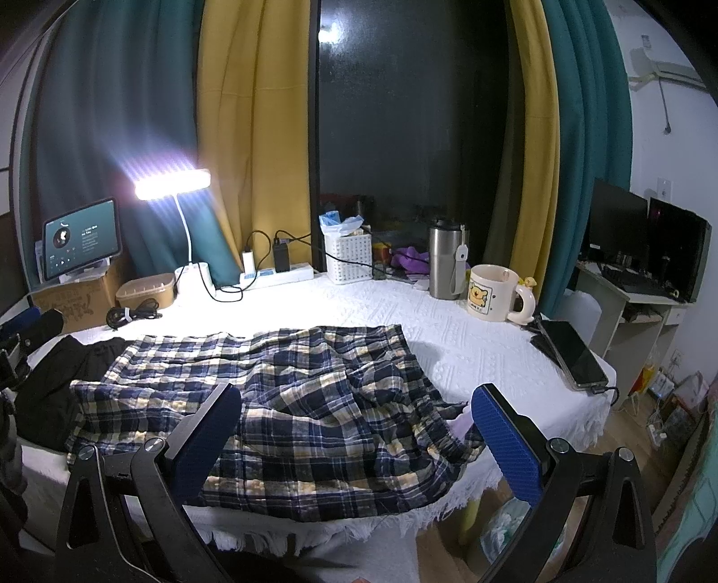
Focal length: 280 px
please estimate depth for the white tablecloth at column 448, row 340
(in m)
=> 0.42 m
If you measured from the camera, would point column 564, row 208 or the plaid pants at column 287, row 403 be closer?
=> The plaid pants at column 287, row 403
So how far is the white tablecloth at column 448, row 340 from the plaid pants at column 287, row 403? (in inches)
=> 11 in
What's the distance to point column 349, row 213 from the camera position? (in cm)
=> 71 cm
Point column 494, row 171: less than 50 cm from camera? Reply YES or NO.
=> NO
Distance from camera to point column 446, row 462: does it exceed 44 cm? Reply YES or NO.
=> NO
